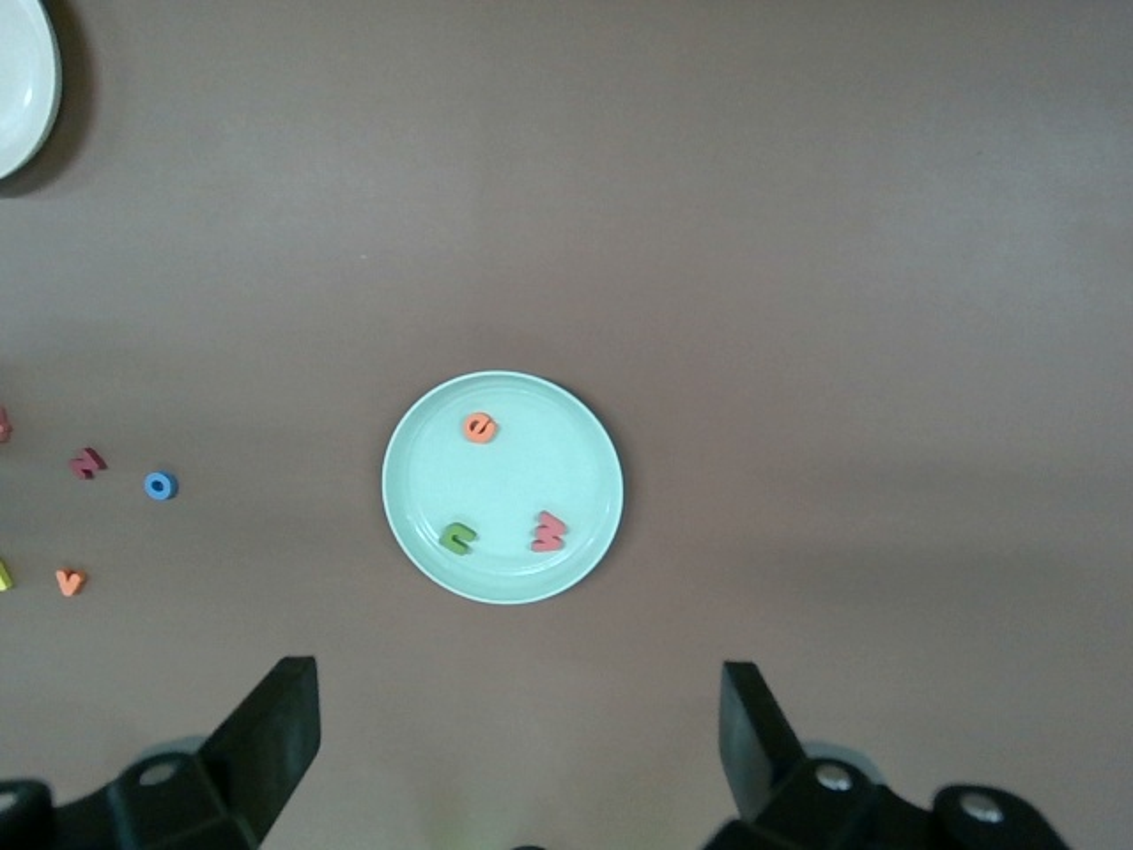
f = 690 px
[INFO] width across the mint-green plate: 198 mm.
